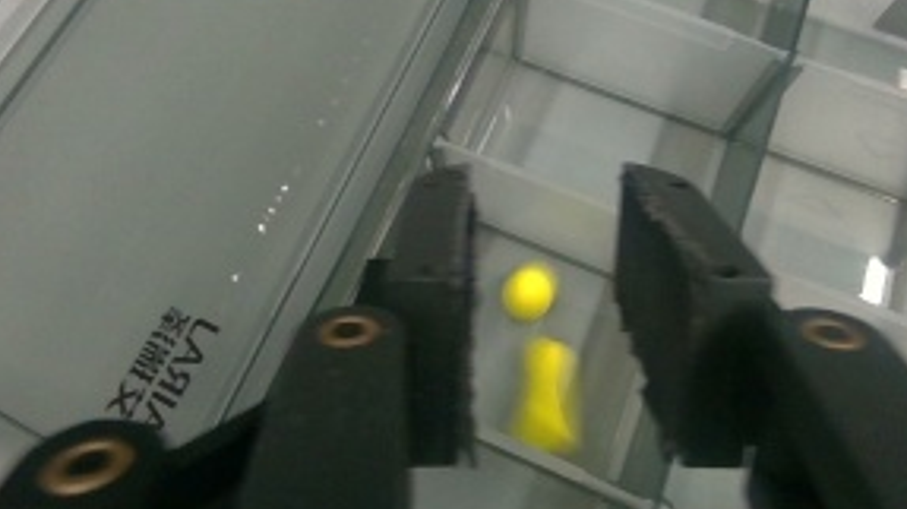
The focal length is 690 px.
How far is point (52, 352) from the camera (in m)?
0.169
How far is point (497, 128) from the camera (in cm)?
18.9
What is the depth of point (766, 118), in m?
0.160
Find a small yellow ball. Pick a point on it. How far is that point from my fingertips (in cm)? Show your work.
Where the fingertips would meet: pixel (545, 225), depth ~ 11.4 cm
Small yellow ball: pixel (529, 292), depth ~ 15.2 cm
Ahead = object depth - fingertip depth = 15.2 - 11.4 = 3.8 cm
Right of the fingertips ~ 0.0 cm
Down from the fingertips ~ 1.7 cm
Straight-line distance = sqrt(ahead**2 + right**2 + down**2) = sqrt(3.8**2 + 0.0**2 + 1.7**2) = 4.2 cm
